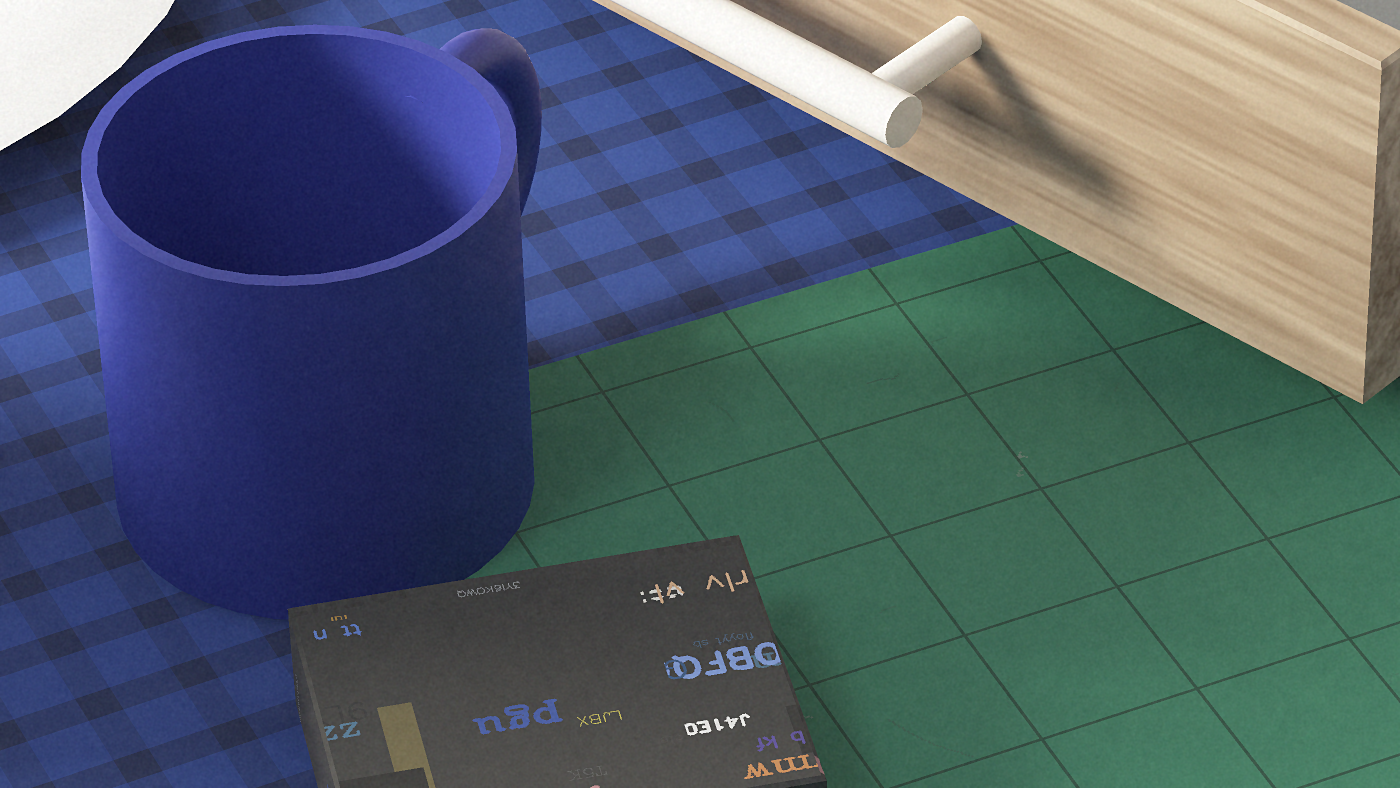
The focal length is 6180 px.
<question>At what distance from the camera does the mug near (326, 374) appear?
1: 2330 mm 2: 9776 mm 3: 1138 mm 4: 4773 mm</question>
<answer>3: 1138 mm</answer>
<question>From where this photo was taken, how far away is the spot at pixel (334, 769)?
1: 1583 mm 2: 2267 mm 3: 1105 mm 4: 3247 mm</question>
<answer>3: 1105 mm</answer>
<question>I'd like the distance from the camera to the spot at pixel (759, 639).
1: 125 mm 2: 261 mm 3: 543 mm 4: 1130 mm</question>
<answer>4: 1130 mm</answer>
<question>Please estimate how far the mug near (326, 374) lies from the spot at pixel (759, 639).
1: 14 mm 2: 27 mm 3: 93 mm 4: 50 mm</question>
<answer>3: 93 mm</answer>
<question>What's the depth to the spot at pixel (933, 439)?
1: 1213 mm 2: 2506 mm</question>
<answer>1: 1213 mm</answer>
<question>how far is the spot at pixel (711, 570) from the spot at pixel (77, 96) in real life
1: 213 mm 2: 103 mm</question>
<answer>1: 213 mm</answer>
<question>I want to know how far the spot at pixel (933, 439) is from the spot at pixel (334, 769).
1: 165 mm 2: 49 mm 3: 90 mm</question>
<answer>1: 165 mm</answer>
